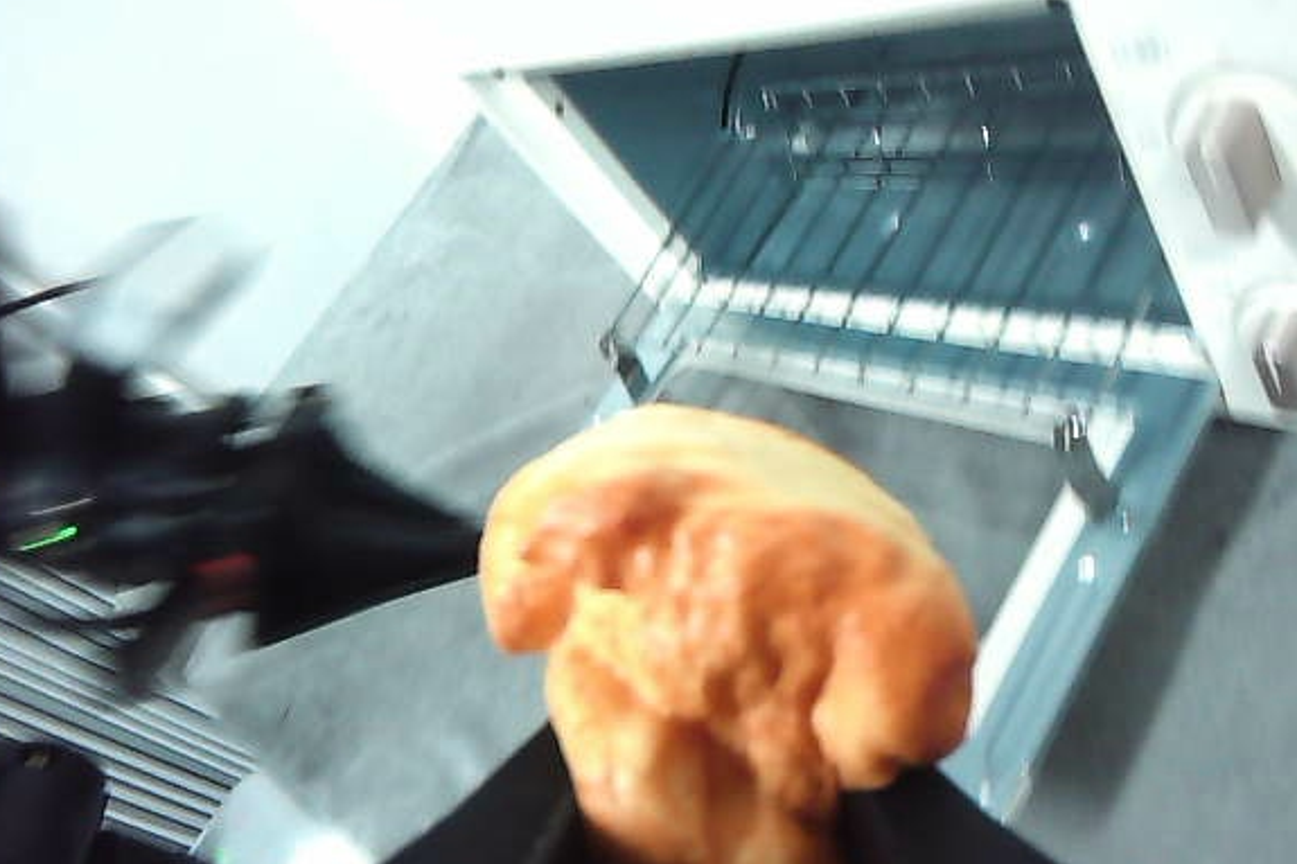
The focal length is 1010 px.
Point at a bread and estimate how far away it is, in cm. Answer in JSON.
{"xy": [754, 626], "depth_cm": 8.4}
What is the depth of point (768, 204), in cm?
54.1
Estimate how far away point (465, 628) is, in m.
0.552
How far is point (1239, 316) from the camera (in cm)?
29.4
